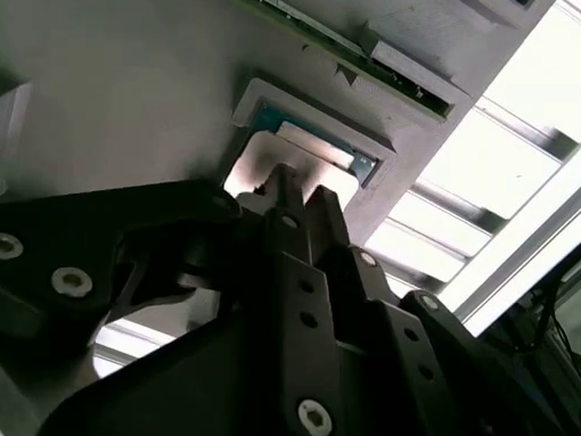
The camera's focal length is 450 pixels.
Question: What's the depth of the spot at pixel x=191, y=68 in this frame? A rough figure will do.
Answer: approximately 154 millimeters

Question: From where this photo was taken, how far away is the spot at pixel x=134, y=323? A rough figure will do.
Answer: approximately 225 millimeters

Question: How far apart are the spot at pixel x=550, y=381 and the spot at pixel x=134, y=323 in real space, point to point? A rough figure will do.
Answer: approximately 952 millimeters

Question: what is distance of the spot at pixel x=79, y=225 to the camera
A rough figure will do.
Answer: approximately 84 millimeters

